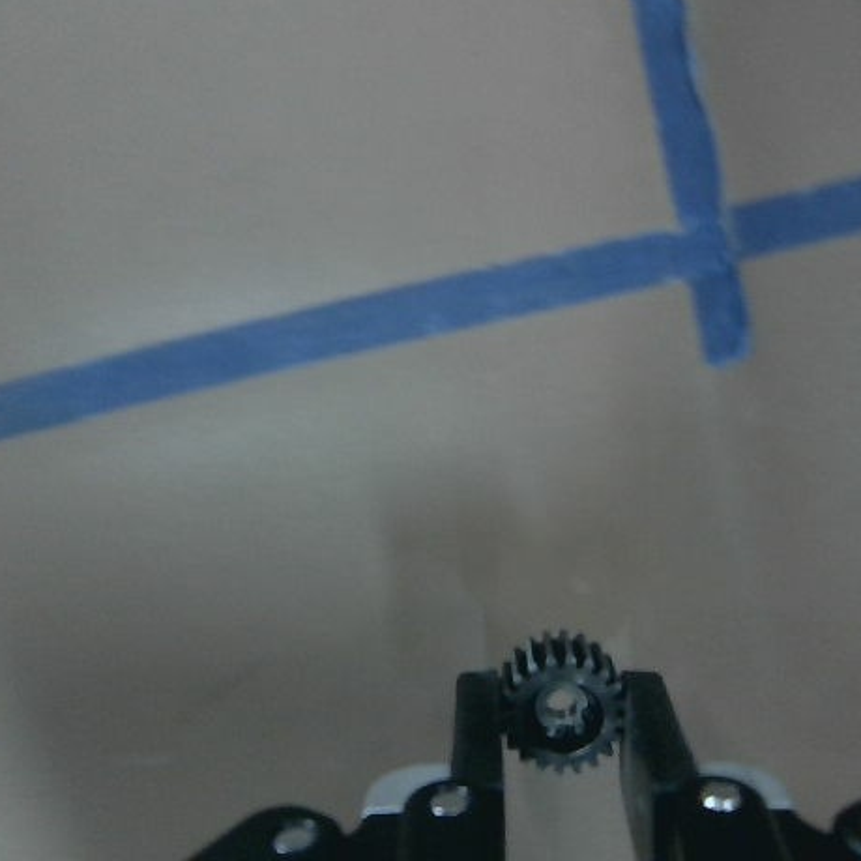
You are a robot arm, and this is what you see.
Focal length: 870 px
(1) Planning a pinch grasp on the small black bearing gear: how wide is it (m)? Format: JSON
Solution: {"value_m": 0.02}
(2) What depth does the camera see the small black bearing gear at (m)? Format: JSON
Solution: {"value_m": 0.14}
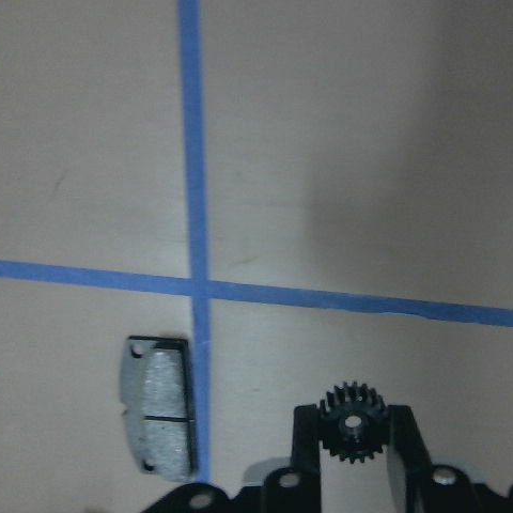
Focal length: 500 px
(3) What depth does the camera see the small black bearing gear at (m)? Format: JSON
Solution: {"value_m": 0.16}
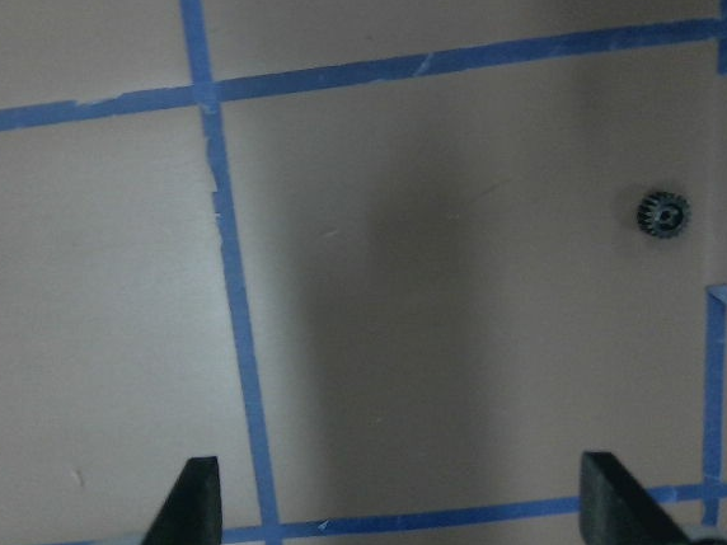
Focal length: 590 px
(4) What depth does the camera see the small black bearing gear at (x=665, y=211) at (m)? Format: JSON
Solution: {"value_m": 0.28}
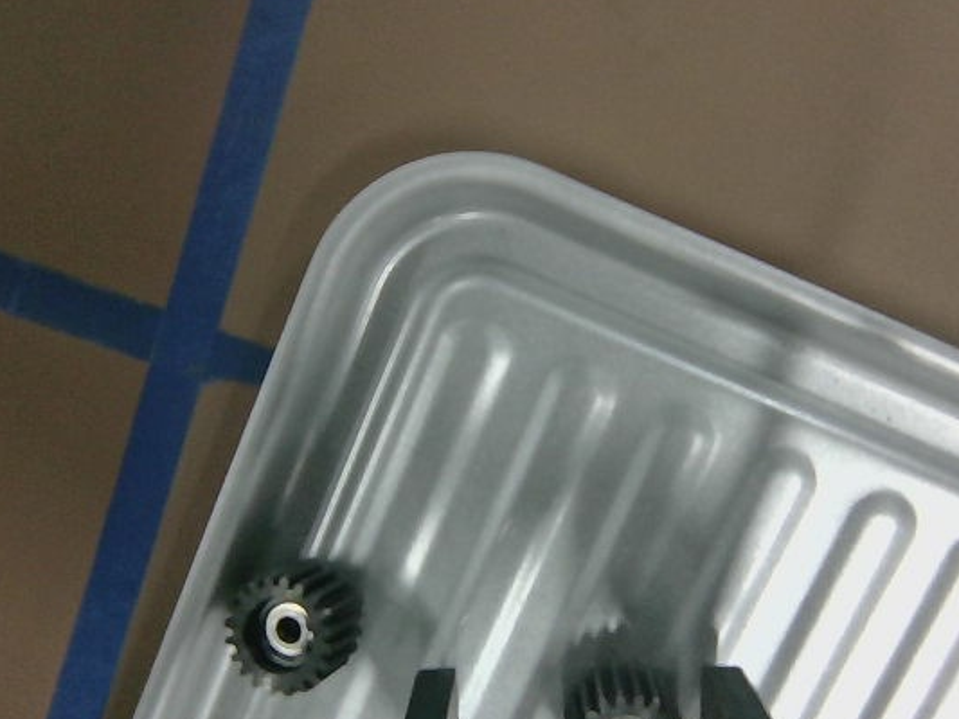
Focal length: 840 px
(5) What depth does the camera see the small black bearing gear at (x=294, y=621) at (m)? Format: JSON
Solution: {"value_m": 0.15}
